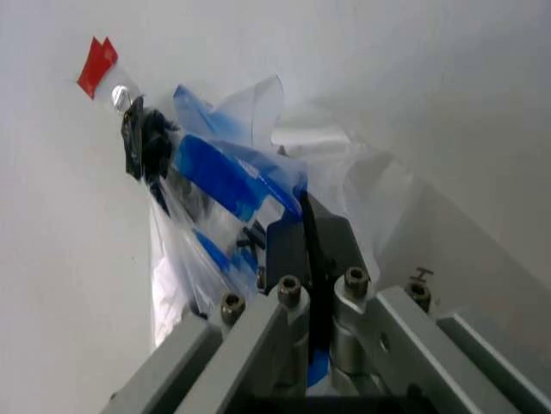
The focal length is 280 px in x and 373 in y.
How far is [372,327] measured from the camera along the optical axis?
0.082 metres

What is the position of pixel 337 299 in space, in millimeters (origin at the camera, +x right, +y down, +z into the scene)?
(21, 22, 90)

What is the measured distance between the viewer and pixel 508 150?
275 mm

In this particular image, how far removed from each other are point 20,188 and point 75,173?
9.5 cm

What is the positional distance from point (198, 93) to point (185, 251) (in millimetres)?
135

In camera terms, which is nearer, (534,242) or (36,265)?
(534,242)

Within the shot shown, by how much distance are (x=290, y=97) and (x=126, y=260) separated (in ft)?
0.900

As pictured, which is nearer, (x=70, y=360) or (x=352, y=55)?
(x=352, y=55)

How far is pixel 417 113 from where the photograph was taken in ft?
0.925

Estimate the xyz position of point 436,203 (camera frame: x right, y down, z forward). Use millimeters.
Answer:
(171, -5, 293)

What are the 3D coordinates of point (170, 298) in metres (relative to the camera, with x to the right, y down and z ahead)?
(-0.118, 0.077, 0.322)

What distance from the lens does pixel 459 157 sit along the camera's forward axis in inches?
11.17

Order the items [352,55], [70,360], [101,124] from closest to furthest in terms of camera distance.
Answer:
[352,55], [101,124], [70,360]

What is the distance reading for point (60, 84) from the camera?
1.134 feet

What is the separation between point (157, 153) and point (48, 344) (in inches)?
13.36

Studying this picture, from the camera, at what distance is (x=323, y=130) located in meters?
0.287

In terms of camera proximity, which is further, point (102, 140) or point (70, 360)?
point (70, 360)

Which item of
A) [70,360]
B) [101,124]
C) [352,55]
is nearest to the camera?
[352,55]

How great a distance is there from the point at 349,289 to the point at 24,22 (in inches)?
17.76

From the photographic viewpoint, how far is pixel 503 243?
0.292m

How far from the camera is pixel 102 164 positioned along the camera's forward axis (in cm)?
35.8

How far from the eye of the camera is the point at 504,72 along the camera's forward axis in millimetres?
263

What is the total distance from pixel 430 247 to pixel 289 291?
26.9 cm
